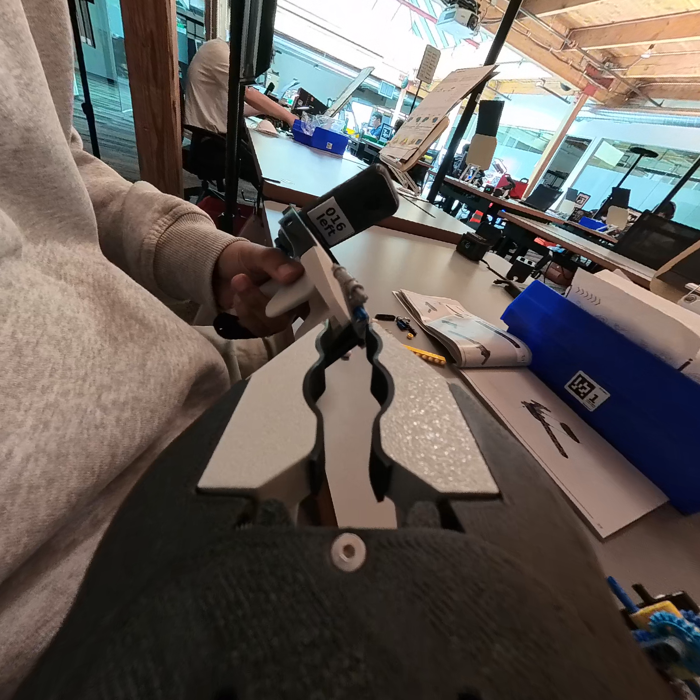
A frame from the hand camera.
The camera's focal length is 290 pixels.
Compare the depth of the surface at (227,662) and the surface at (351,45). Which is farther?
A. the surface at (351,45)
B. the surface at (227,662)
A.
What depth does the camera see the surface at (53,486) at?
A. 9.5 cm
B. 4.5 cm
A.
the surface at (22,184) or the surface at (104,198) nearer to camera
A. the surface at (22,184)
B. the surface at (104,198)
A.
